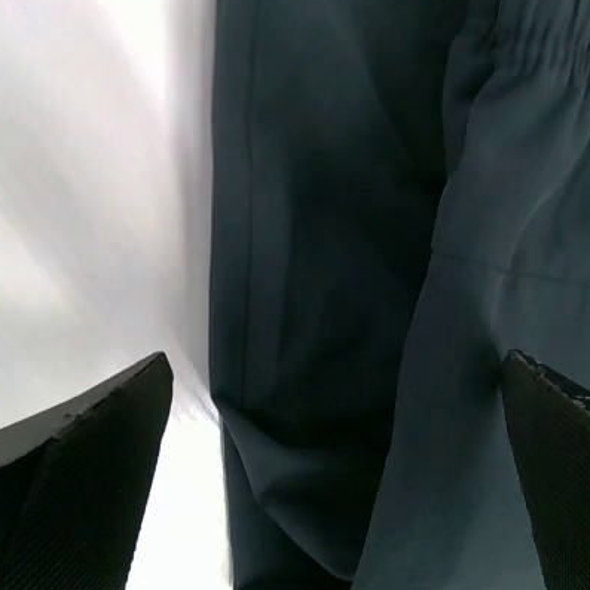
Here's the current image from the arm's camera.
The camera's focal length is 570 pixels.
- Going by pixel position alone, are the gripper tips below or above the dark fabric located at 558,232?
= Below.
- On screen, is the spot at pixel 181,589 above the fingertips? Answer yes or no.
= No.
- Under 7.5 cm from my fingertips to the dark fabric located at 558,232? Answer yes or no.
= No.
